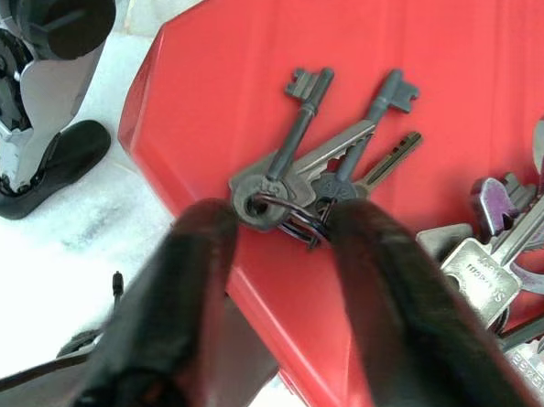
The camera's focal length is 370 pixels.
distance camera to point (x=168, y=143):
12 centimeters
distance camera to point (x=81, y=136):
57 centimeters
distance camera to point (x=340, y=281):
10 centimeters
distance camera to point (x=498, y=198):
12 centimeters
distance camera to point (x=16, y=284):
55 centimeters
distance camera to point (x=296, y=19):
13 centimeters
